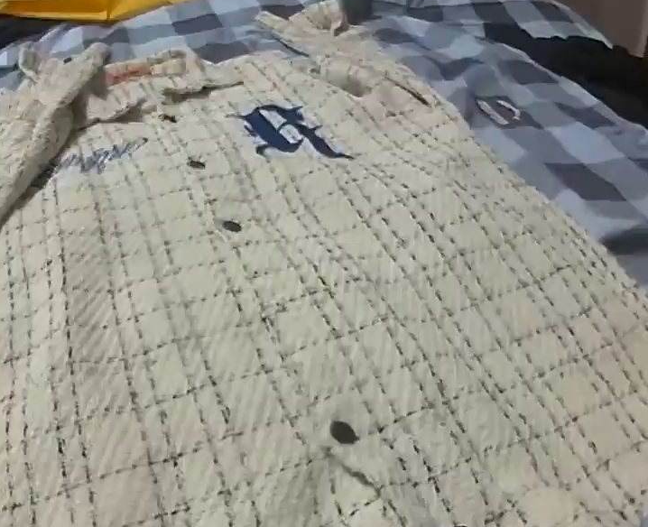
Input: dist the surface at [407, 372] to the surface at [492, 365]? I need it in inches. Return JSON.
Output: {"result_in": 2.3}
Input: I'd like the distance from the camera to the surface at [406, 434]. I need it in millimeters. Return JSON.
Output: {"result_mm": 275}
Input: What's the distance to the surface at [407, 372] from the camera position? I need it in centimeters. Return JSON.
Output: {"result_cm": 30.3}
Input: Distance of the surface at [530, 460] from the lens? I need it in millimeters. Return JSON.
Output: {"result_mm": 273}
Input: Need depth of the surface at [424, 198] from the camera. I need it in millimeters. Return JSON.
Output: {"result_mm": 423}
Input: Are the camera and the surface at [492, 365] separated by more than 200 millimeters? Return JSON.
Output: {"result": true}
